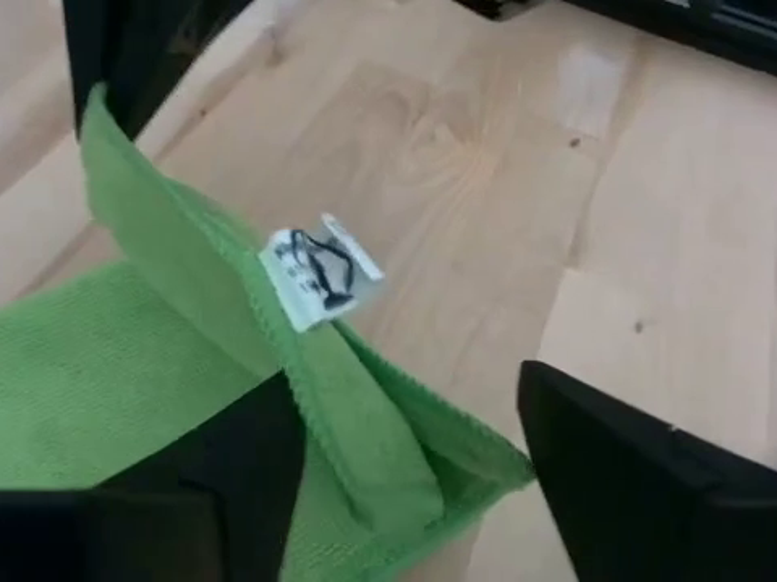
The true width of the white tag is 0.8 inches.
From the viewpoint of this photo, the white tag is 4.2 inches away.
